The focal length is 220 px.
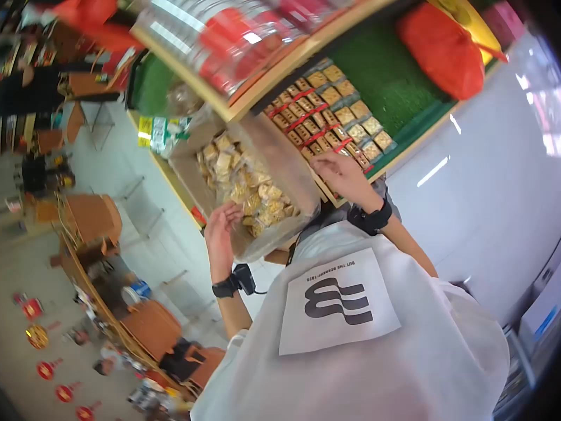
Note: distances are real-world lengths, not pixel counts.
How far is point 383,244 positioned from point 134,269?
8.786 feet

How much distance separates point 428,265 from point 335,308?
0.801 feet

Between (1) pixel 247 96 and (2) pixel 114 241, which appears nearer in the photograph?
(1) pixel 247 96

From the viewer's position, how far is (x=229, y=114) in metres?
0.313

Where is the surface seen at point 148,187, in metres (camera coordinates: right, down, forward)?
(-1.272, -0.220, 1.804)

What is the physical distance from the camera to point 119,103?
1.660 m

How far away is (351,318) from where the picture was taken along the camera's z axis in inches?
9.71

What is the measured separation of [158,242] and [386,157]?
2.075 meters

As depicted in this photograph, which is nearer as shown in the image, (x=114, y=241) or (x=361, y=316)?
(x=361, y=316)

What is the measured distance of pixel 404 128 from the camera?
0.642 metres

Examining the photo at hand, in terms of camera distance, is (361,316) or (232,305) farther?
(232,305)

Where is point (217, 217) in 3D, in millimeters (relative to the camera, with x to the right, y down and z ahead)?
(-128, 15, 430)

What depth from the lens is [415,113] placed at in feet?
2.053

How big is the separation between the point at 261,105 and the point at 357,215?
0.279 meters

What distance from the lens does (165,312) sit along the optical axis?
1463 millimetres

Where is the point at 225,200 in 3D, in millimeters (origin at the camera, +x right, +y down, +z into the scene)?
(-202, -38, 774)

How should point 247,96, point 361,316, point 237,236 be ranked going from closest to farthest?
point 361,316 → point 247,96 → point 237,236

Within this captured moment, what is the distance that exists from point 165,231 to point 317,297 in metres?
1.925

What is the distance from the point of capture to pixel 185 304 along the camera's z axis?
201.5 cm

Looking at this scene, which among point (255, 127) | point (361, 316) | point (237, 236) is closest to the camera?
point (361, 316)

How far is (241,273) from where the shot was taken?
1.456 ft

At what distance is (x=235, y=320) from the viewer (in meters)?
0.435

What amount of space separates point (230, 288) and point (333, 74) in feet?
2.329
